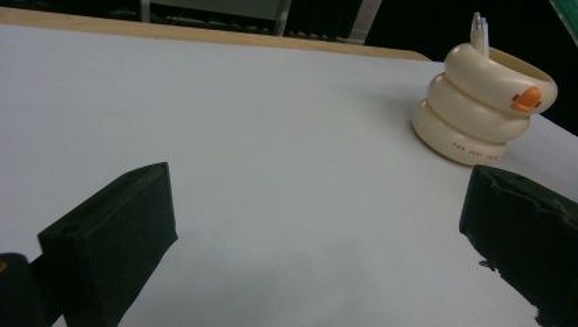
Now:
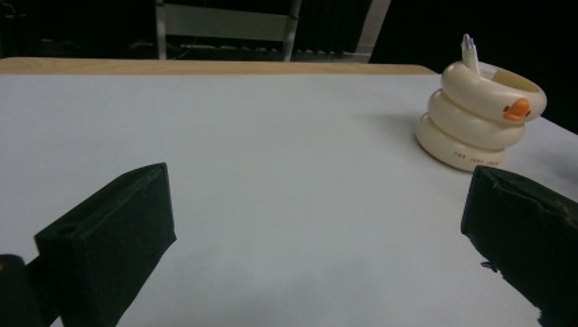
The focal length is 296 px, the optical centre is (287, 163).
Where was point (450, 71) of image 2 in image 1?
[455, 53]
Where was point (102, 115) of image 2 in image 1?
[54, 75]
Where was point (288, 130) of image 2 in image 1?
[274, 107]
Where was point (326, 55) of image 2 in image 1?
[319, 38]
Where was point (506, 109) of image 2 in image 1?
[515, 98]
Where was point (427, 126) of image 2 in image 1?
[425, 113]
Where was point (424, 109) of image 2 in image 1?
[423, 95]
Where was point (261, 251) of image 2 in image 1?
[233, 245]
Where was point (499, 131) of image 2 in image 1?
[503, 122]
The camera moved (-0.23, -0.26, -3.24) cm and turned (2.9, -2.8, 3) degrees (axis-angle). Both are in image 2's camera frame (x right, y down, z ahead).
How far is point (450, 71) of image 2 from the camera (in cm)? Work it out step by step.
Match in image 1: (455, 53)
Lens distortion: small
Without the rotation = (455, 53) rotated by (-2.9, 2.8, -3) degrees = (466, 58)
Parallax in x = 466 - 450 = 16 px
Pixels from centre = 466 - 287 = 179 px
Depth = (focal length * move right - pixels from centre * move ahead) / parallax = (296 * (-0.23) - 179 * (-3.24)) / 16 = (-68.08 - (-579.96)) / 16 = 511.88 / 16 = 32.0 cm
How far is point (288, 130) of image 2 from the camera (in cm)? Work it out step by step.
Match in image 1: (274, 107)
Lens distortion: small
Without the rotation = (274, 107) rotated by (-2.9, 2.8, -3) degrees = (286, 123)
Parallax in y = 123 - 130 = -7 px, too small to triangulate
Estimated depth ~ 32.5 cm
